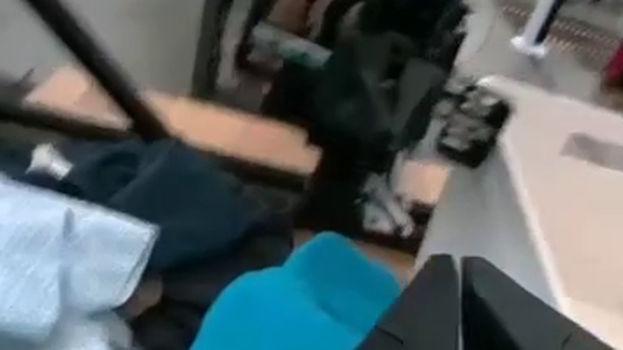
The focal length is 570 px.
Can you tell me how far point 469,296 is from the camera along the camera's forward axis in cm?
8.4

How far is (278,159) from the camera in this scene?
0.673 metres

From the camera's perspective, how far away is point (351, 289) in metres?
0.420

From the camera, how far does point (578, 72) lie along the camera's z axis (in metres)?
3.740

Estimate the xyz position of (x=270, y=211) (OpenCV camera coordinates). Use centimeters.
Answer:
(-3.4, 3.3, 51.6)

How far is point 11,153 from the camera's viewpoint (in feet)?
1.560

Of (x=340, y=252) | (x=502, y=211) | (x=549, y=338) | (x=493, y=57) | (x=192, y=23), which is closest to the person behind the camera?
(x=549, y=338)

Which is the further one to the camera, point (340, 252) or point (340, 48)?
point (340, 252)

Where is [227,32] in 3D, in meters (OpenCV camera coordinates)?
(-0.297, -0.526, 2.191)

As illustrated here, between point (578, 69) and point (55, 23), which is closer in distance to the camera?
point (55, 23)

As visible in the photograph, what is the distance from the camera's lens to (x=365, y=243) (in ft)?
1.969

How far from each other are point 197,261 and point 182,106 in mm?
314

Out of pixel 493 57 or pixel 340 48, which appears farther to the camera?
pixel 493 57

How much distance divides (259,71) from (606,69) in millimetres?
4080

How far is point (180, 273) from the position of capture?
440 millimetres

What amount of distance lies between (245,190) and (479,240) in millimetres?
215

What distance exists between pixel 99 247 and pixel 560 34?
4358 millimetres

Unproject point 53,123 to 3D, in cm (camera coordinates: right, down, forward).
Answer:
(-25.6, -5.1, 62.0)

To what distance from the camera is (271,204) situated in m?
0.552

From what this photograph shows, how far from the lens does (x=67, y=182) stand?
435 mm

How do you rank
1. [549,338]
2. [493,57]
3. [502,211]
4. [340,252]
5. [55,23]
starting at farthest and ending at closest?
[493,57]
[55,23]
[340,252]
[502,211]
[549,338]

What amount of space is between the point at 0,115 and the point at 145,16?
7.793 feet

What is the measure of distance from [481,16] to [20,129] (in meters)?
4.039
